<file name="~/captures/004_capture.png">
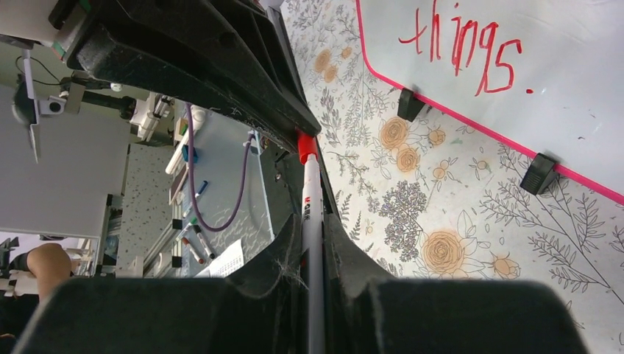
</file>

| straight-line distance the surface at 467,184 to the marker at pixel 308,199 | 8 inches |
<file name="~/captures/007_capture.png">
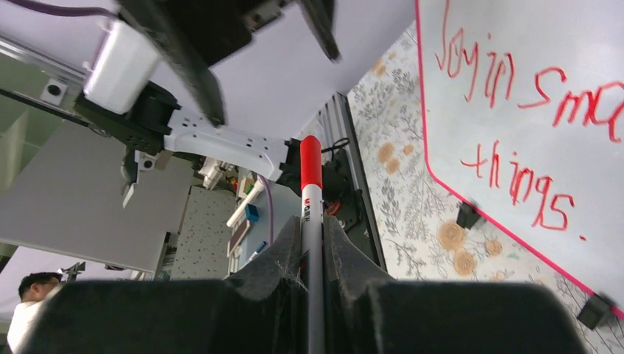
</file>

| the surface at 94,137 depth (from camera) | 94 inches |
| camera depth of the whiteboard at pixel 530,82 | 9 inches |
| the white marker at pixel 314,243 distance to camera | 4 inches |
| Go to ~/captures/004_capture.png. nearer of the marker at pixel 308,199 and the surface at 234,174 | the marker at pixel 308,199 |
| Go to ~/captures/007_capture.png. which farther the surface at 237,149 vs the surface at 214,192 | the surface at 214,192 |
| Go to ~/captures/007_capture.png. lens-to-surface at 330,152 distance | 29 inches |
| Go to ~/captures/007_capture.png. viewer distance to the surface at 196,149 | 21 inches |
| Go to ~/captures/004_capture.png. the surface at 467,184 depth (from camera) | 12 inches |
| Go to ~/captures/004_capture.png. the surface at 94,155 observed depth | 88 inches |
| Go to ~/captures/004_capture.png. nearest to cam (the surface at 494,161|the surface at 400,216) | the surface at 494,161 |
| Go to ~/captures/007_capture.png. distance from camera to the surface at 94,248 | 79 inches |
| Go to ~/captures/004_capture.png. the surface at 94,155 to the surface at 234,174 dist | 82 inches |
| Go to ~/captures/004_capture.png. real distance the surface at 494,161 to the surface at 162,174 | 99 inches |
